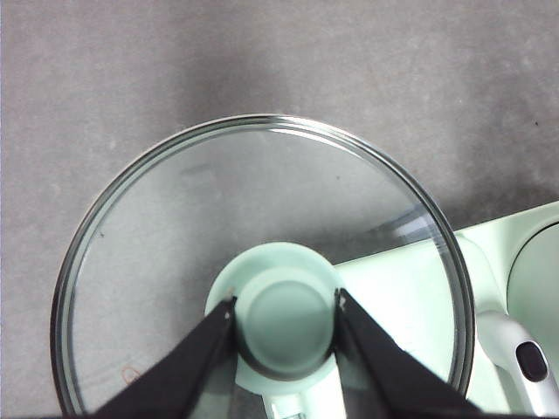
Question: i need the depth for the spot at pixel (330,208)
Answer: ~38.1 centimeters

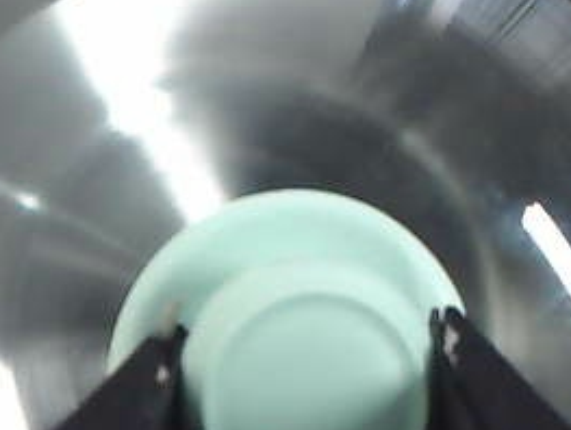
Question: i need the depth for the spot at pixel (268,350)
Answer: ~10.8 centimeters

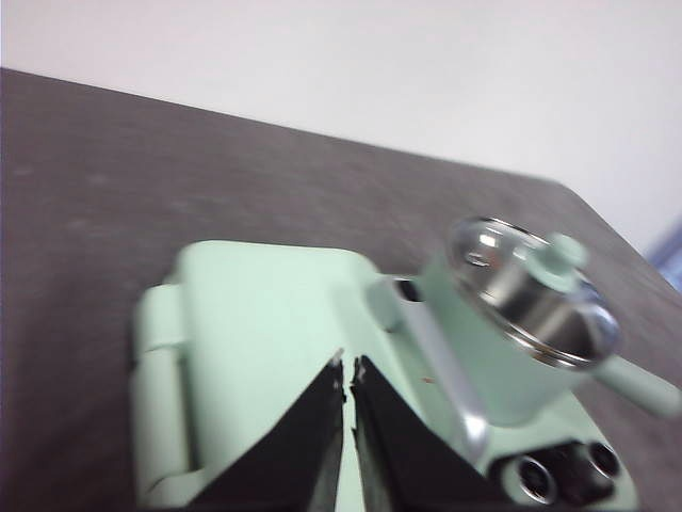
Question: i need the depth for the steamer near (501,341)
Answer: ~33.8 centimeters

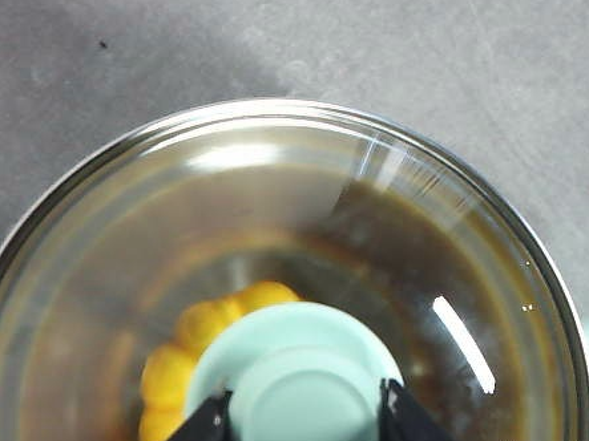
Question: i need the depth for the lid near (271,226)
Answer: ~17.2 centimeters

